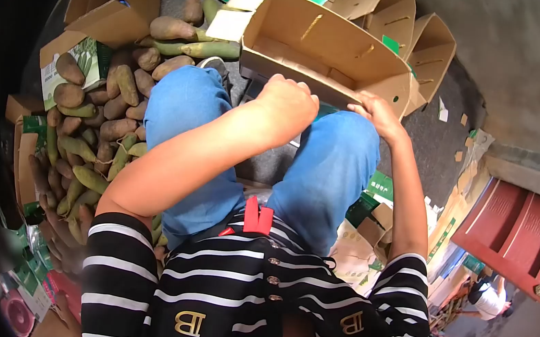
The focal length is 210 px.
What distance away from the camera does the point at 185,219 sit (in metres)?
0.330

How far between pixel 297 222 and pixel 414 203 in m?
0.227

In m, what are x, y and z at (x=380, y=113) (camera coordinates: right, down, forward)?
(0.201, -0.102, 0.339)

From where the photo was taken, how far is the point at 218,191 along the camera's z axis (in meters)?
0.343

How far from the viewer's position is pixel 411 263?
25.2 cm

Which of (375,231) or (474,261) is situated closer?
(375,231)

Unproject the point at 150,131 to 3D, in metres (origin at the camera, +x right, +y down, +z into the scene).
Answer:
(-0.143, -0.043, 0.218)

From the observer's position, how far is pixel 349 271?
929 millimetres

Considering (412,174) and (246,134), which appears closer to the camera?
(246,134)

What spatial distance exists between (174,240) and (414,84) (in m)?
0.629

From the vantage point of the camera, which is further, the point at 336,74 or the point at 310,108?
the point at 336,74

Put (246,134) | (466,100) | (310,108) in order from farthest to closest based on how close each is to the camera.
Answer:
(466,100) → (310,108) → (246,134)

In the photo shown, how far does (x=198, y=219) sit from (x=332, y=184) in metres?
0.231

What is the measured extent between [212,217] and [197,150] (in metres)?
0.189

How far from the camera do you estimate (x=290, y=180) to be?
1.362 ft

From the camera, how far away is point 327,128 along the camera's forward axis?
1.106ft

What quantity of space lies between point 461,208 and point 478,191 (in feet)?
1.124

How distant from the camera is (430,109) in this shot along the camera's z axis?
2.557 ft

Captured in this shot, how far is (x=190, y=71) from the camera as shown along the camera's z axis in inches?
8.91

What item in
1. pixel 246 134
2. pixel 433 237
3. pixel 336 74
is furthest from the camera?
pixel 433 237

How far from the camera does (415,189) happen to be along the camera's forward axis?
307mm

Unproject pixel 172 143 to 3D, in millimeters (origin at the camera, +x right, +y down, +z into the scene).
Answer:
(-104, -25, 204)

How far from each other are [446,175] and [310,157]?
110.7 cm
